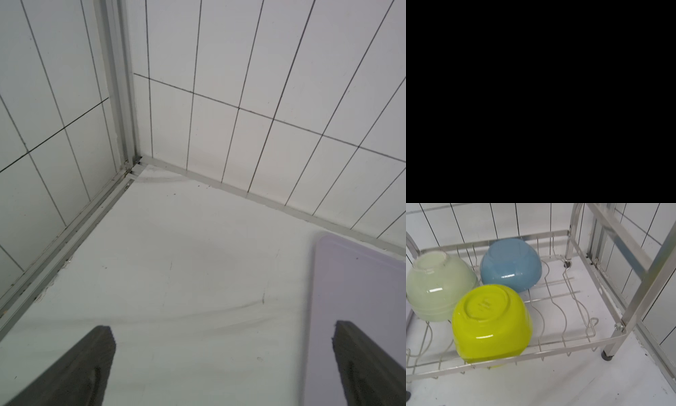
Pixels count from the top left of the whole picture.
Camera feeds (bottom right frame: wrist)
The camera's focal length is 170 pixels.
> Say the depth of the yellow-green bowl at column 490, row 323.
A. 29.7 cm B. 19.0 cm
B
